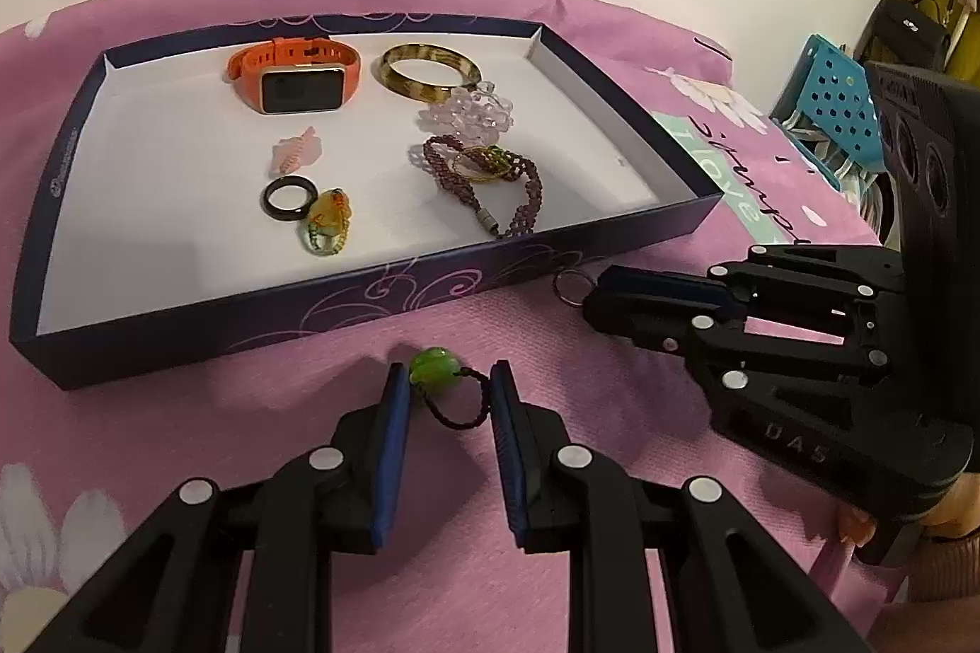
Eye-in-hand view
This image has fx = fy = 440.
[INFO] more distant: the orange watch or the green bead: The orange watch.
[INFO] width of the green bead: 0.014 metres.
